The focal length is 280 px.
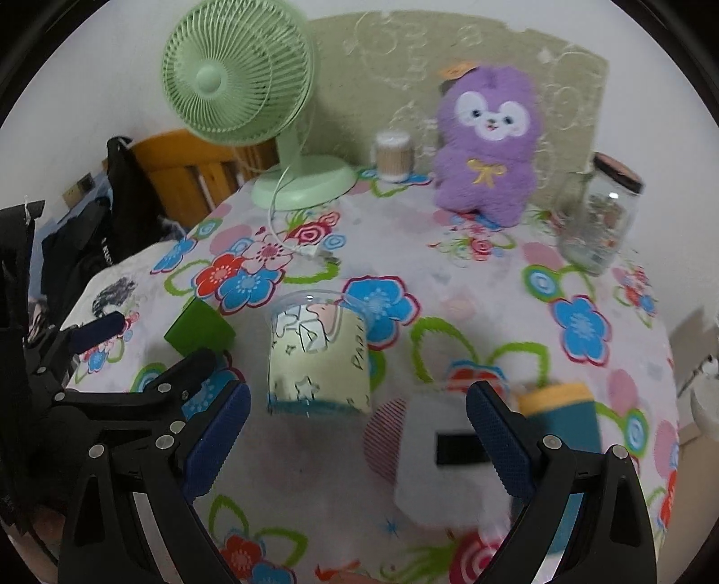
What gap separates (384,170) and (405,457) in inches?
15.88

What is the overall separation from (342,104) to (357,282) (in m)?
0.331

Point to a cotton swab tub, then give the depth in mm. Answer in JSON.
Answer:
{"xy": [394, 155], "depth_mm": 370}

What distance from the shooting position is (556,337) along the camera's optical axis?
21.3 centimetres

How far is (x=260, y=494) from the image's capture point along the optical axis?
0.504ft

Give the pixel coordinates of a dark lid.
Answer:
(619, 173)

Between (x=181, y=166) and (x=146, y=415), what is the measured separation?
2.472 feet

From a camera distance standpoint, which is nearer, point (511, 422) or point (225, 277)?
point (511, 422)

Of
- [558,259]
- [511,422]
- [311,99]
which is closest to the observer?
[511,422]

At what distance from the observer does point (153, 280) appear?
307 mm

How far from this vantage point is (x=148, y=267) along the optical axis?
491mm

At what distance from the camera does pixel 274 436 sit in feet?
0.597

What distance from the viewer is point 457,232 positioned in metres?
0.314

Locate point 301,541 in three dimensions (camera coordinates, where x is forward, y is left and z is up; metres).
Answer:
(0.132, 0.037, -0.156)

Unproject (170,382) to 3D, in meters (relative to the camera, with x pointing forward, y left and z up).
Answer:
(0.109, 0.091, -0.037)

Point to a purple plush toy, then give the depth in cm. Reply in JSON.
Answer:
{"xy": [488, 144], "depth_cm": 25.6}

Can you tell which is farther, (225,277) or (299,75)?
(225,277)

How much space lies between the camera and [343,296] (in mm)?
261

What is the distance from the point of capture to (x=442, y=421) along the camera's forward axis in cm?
12.1

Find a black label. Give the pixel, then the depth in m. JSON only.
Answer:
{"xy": [450, 454], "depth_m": 0.113}

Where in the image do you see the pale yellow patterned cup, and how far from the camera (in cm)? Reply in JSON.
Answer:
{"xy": [317, 360], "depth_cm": 14.7}

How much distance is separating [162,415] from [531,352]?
0.265 m
